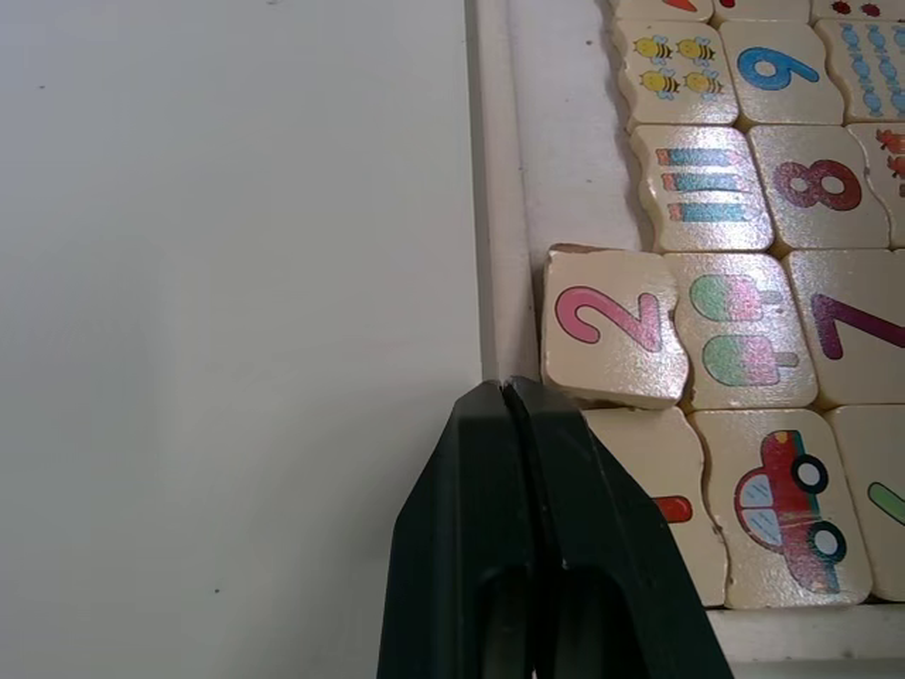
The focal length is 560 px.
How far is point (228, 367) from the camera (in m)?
0.113
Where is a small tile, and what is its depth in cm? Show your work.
Pixel: (778, 498)
Edges: (763, 411), (801, 604)
Size in pixels = sqrt((801 - 763)**2 + (604 - 411)**2) = 197 px
Real size ~ 3.5 cm
Depth = focal length * real size / size in pixels = 560 * 3.5 / 197 = 9.9 cm
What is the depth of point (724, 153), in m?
0.133
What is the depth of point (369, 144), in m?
0.135
